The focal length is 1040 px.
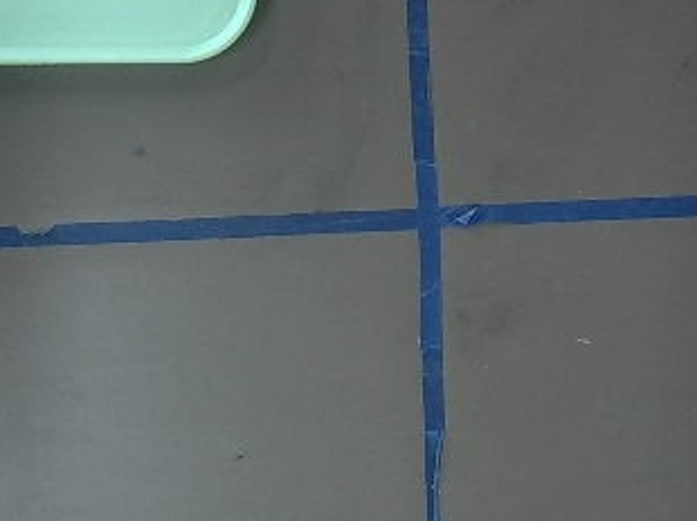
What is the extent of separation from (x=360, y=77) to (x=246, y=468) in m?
0.191

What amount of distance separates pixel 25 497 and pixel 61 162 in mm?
158

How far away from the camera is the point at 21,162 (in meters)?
0.487

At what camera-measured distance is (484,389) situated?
0.491 metres

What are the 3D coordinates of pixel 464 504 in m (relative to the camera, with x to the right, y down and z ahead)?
(0.055, 0.116, 0.495)

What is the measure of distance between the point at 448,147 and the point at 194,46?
124 millimetres

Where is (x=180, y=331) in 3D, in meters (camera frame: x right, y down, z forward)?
(-0.078, 0.033, 0.491)

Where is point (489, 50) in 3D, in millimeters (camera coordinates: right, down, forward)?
(65, -97, 481)

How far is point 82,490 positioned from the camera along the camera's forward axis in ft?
1.630

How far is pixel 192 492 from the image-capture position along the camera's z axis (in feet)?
1.629

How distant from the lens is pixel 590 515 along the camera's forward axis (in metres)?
0.495

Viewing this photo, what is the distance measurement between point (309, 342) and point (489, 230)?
99 millimetres

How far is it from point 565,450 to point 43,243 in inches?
10.34

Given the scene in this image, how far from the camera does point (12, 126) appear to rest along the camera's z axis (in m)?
0.486

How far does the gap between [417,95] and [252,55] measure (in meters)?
0.078

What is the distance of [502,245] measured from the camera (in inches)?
19.17

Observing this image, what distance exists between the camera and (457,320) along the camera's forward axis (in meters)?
0.489

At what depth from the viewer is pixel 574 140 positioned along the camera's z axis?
0.483 meters
